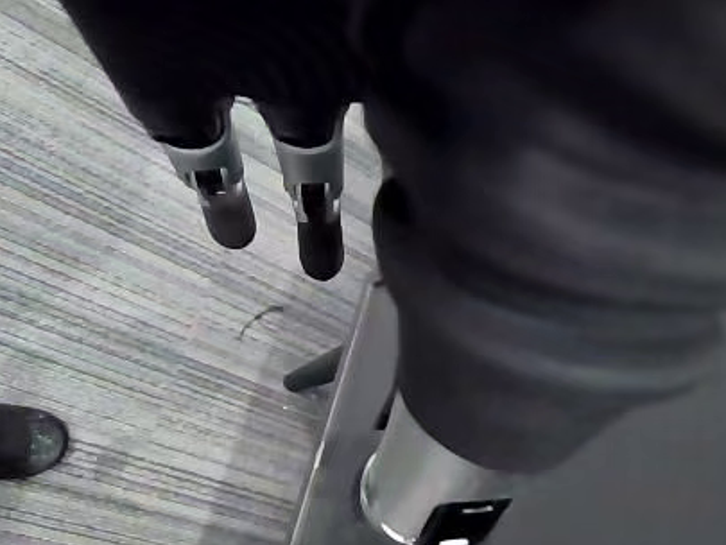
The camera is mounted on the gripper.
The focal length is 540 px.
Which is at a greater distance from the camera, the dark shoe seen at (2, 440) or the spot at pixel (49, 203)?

The spot at pixel (49, 203)

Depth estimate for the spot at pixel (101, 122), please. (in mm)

610 mm

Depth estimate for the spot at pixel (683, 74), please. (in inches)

2 in

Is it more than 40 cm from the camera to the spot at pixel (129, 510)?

Yes

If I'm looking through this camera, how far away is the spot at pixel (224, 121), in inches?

6 in

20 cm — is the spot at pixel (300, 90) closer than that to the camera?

Yes

